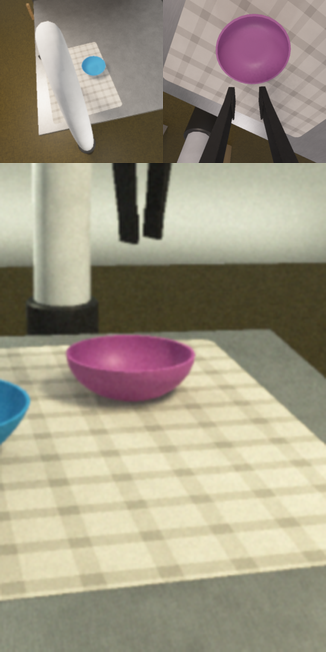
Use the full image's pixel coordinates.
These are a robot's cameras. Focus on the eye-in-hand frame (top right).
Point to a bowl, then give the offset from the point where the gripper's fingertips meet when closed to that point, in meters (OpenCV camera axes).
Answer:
(253, 49), offset (0.014, -0.074, 0.120)

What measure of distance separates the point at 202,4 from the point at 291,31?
15.6cm

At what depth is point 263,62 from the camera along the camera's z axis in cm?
28.2

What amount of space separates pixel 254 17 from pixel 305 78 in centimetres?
17.4

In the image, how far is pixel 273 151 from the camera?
0.10 metres

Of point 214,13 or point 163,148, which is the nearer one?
point 214,13

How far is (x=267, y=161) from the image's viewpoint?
205.0 cm

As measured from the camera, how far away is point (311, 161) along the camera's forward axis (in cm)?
200.9

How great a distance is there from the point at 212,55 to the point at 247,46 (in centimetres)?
7.0

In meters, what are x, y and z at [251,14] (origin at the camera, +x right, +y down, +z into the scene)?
(0.011, -0.094, 0.204)

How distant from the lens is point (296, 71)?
0.30 metres

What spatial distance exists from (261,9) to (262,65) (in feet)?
0.32

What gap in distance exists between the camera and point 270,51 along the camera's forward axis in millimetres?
271

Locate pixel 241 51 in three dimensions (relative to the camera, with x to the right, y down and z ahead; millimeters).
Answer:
(-6, -56, 275)

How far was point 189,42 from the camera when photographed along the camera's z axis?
0.892ft

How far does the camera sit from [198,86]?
1.086 ft
